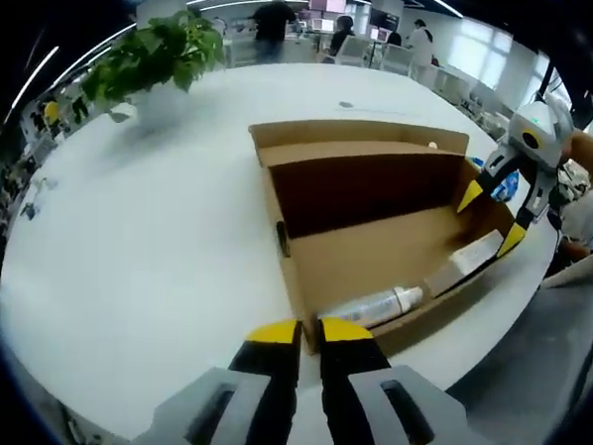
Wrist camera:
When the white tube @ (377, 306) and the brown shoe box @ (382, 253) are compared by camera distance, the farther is the brown shoe box.
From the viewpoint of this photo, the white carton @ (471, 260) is 6.1 inches away.
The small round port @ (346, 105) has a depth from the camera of 18.8 inches.
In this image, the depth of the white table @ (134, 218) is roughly 9.9 inches.
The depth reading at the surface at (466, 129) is 20.7 inches.
